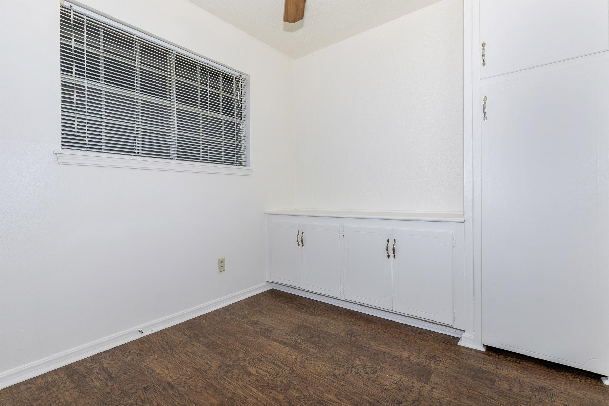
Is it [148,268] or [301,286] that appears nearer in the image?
[148,268]

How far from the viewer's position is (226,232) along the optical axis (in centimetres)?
270

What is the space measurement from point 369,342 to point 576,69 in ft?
6.46

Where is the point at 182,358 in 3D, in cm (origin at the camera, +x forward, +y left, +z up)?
(180, 74, -95)

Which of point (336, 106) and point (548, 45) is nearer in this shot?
point (548, 45)

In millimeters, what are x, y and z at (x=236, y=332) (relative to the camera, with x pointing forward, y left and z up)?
(2133, 493, -935)

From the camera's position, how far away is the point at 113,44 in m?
2.02

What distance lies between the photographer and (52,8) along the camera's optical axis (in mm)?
1723

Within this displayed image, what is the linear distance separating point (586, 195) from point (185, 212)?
258 cm

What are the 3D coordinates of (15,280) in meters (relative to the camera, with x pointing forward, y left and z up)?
(1.60, 1.57, -0.42)

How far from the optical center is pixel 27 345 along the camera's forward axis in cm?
163

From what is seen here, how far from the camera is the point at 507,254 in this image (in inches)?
69.0

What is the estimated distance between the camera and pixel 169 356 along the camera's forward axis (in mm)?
1822

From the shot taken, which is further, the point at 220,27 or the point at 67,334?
the point at 220,27

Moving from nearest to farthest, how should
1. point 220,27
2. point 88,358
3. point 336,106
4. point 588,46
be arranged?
point 588,46, point 88,358, point 220,27, point 336,106

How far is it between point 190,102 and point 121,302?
163 cm

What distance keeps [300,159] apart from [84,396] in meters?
2.68

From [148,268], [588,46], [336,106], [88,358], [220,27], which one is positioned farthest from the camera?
[336,106]

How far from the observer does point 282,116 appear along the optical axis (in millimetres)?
3340

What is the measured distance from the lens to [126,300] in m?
2.03

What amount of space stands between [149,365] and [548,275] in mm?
2335

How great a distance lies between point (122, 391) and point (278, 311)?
4.05 feet

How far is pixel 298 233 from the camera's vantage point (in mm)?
2824
